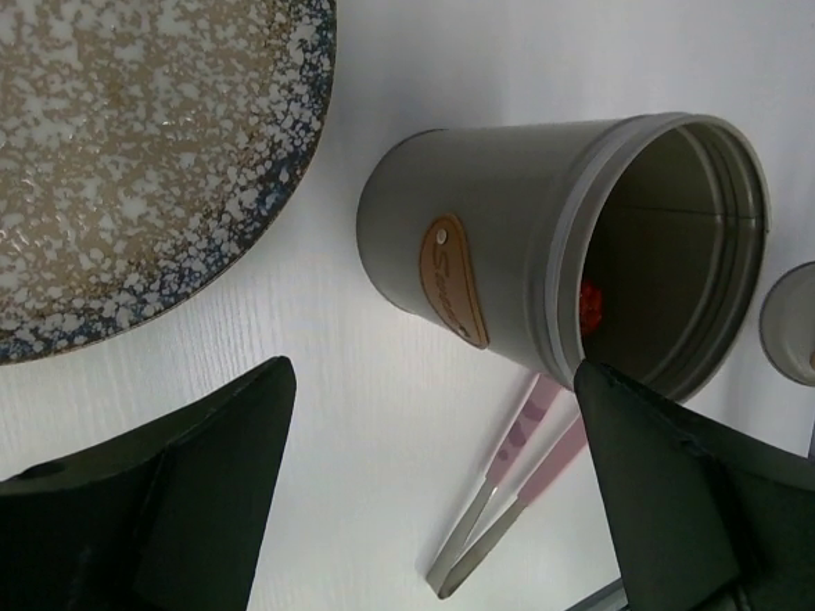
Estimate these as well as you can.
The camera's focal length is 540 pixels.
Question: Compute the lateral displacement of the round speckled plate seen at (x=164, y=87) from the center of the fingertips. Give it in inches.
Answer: Left: 4.4 in

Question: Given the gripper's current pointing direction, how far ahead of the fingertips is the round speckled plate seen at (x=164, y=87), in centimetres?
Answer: 12.1 cm

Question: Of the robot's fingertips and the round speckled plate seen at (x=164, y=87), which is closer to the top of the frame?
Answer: The round speckled plate seen at (x=164, y=87)

